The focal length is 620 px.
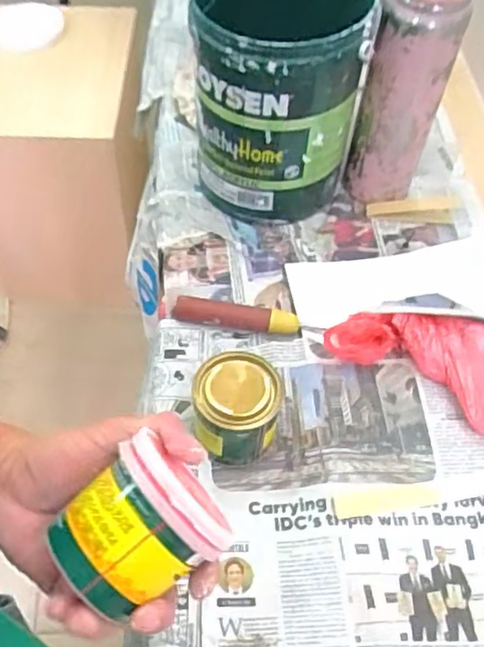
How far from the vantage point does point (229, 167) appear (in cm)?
66.7

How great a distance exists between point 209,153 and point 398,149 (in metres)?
0.203

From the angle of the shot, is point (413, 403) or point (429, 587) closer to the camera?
point (429, 587)

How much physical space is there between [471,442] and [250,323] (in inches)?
8.97

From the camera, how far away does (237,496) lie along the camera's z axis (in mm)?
523

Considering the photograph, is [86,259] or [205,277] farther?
[86,259]

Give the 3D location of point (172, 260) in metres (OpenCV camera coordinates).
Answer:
(-0.076, -0.068, 0.678)

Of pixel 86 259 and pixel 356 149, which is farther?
pixel 86 259

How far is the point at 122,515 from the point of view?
0.301 metres

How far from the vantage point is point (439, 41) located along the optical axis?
1.960 feet

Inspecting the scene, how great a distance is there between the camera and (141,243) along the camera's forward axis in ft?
2.488

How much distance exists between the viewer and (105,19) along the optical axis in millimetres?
1490

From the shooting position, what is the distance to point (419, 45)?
595 mm

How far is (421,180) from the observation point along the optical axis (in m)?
0.791

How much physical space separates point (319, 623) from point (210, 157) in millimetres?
467

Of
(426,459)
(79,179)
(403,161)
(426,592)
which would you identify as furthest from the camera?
(79,179)

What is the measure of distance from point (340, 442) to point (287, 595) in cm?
13.9

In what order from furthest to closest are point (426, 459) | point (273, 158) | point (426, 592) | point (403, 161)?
point (403, 161) > point (273, 158) > point (426, 459) > point (426, 592)

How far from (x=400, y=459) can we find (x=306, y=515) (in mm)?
100

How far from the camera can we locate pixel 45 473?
13.67 inches

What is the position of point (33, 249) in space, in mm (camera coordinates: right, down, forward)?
(-616, -218, 1823)

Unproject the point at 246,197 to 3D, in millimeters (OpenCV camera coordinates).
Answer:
(4, -136, 688)

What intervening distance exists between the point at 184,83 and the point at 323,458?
1.888 ft
